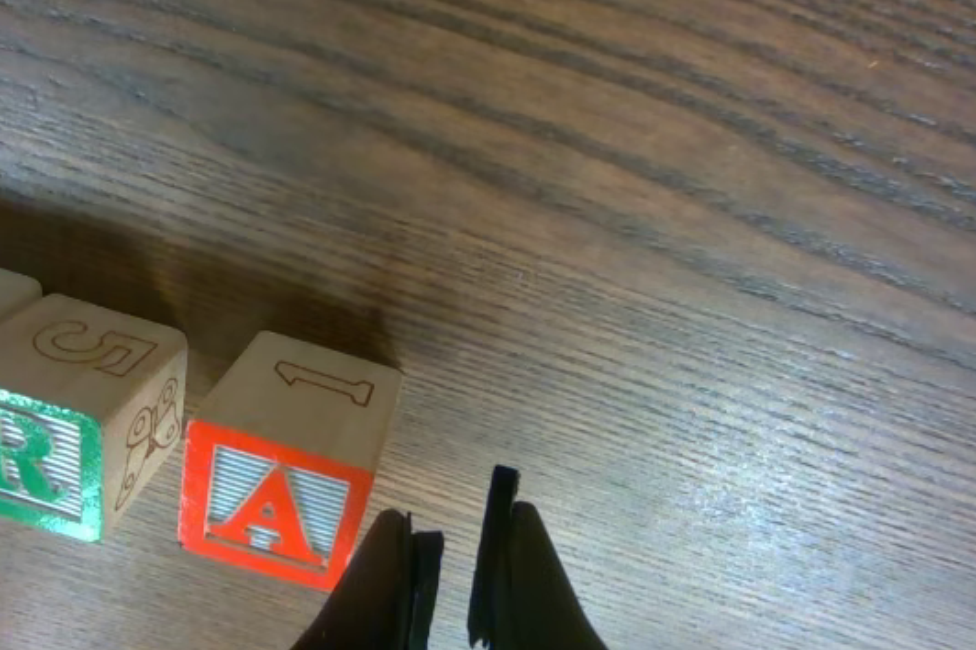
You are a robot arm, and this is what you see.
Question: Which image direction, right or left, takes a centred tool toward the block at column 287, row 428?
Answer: left

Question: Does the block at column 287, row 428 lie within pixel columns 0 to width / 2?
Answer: yes

